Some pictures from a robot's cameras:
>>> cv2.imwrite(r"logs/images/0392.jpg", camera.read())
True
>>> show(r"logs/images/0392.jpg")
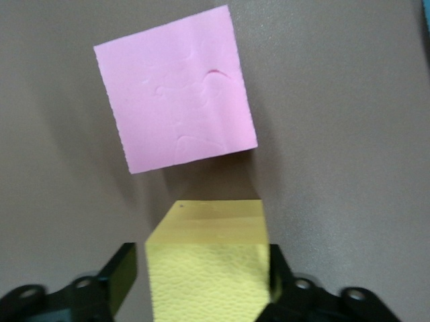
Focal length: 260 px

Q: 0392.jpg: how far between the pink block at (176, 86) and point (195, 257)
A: 3.1 in.
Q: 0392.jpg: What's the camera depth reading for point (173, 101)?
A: 4.5 in.
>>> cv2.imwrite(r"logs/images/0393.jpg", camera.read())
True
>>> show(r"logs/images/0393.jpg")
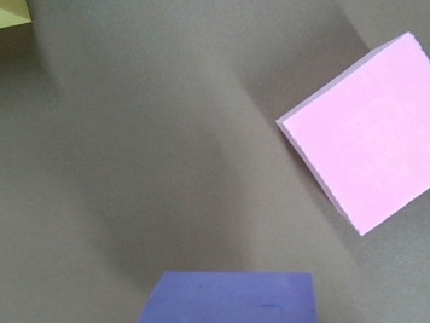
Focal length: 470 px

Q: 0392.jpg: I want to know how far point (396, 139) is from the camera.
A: 6.5 in.
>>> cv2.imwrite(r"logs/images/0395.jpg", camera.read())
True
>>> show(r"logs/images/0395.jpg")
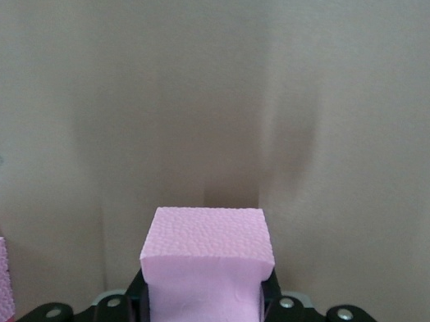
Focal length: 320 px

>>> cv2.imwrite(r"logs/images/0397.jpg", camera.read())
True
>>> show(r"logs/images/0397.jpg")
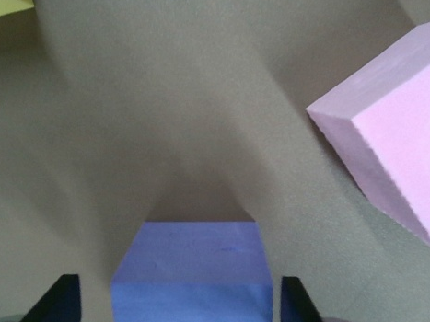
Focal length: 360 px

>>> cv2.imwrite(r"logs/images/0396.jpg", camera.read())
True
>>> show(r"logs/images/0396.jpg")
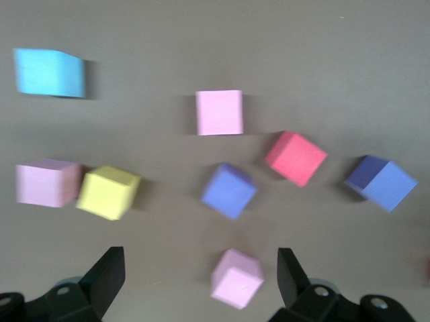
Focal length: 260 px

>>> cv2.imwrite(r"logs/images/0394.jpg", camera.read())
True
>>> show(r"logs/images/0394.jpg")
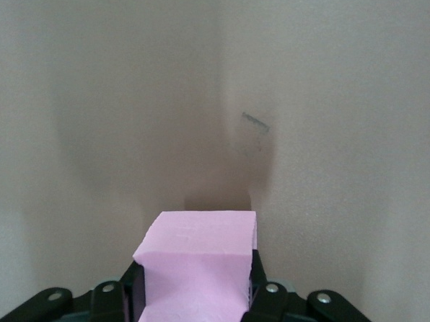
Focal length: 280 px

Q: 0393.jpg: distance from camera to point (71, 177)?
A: 10.4 in.
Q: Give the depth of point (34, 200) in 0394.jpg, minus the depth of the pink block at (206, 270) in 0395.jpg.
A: 3.0 in.
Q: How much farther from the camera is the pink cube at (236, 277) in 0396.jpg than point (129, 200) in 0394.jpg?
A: 9.0 in.
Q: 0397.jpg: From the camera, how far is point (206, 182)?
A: 7.1 in.
